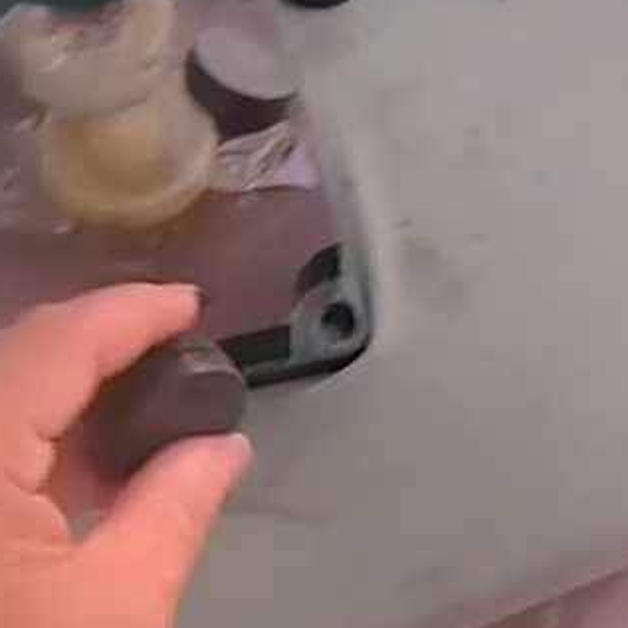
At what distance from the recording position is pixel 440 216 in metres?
0.366

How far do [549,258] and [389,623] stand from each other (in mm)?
122

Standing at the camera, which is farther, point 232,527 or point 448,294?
point 448,294

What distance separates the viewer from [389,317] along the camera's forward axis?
34.8 cm

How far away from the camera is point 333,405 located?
1.093 ft

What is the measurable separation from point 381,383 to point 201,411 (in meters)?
0.101

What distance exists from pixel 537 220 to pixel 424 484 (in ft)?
0.318

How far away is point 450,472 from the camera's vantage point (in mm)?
324

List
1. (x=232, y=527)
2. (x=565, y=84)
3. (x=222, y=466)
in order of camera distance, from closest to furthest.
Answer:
(x=222, y=466) → (x=232, y=527) → (x=565, y=84)

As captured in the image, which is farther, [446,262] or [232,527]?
[446,262]

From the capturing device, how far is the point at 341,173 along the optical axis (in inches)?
14.50

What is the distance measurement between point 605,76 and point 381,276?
0.373 feet

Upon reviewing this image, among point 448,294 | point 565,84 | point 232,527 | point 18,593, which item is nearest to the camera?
point 18,593

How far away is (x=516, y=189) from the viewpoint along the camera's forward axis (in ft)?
1.219

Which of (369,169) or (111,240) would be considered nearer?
(111,240)

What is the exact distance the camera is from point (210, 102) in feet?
1.072

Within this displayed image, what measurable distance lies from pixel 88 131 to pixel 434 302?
116 mm

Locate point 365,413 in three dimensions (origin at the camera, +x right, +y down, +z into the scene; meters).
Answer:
(0.015, 0.028, 0.332)

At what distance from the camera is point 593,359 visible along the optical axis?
0.343m

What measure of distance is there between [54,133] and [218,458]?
0.123 metres

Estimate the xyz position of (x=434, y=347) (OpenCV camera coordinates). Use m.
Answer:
(0.036, 0.010, 0.345)

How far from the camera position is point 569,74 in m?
0.394

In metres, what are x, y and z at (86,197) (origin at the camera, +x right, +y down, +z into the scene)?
(-0.065, -0.033, 0.322)
